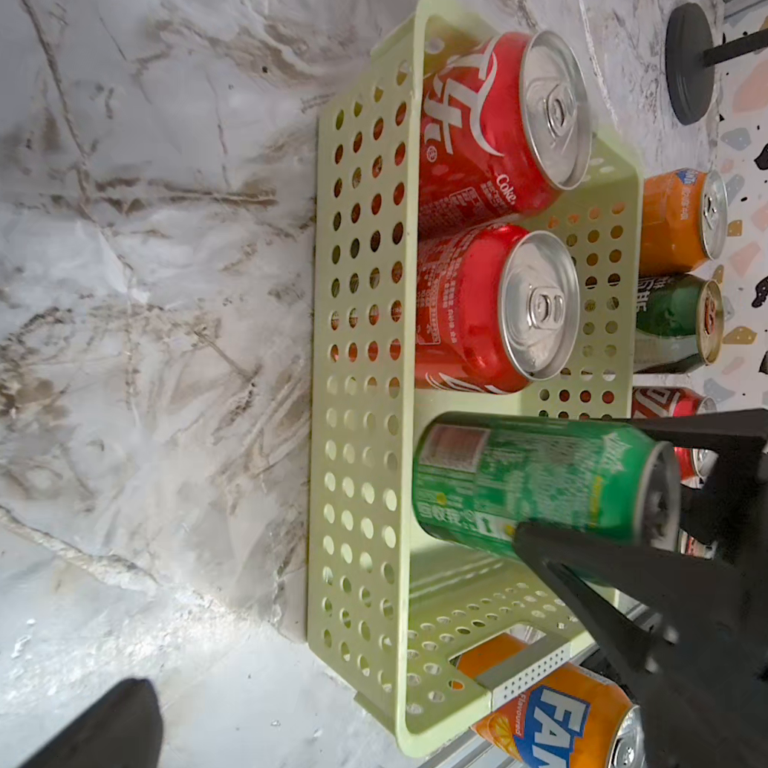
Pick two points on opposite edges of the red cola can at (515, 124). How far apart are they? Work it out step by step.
Actual size ~ 7.4 cm
Edge pixels: (421, 144), (588, 110)
Size in pixels = sqrt((588 - 421)**2 + (144 - 110)**2) = 170 px
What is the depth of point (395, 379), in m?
0.207
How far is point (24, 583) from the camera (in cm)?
18.6
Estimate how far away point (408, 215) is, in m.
0.199
